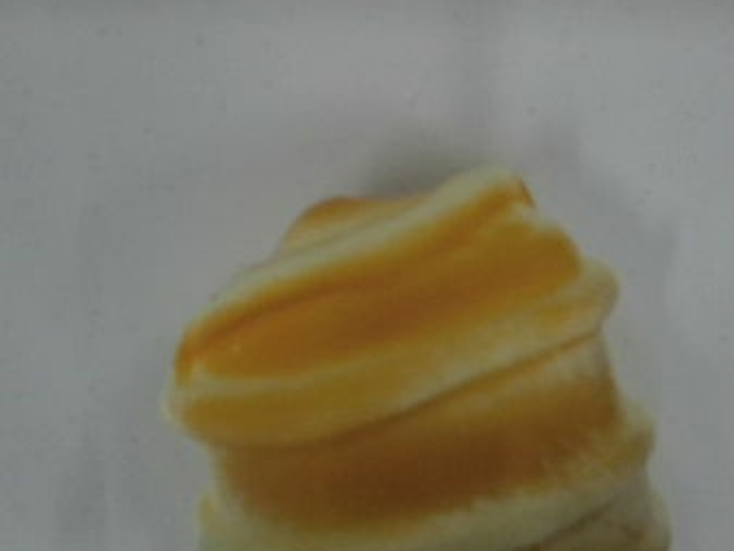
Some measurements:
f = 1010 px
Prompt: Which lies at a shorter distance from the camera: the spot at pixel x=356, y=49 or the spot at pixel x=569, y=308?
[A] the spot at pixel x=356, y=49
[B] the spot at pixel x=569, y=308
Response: [B] the spot at pixel x=569, y=308

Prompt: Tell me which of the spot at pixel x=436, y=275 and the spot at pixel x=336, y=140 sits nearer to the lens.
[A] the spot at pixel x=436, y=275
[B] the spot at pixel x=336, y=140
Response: [A] the spot at pixel x=436, y=275

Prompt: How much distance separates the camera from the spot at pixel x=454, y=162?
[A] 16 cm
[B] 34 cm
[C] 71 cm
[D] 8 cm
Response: [A] 16 cm

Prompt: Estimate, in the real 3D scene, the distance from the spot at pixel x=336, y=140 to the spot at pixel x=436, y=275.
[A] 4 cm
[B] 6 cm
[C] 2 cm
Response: [A] 4 cm

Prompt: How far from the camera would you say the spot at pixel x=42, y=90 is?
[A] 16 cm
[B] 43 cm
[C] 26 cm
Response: [A] 16 cm

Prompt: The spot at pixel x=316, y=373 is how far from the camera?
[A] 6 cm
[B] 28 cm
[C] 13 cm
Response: [C] 13 cm

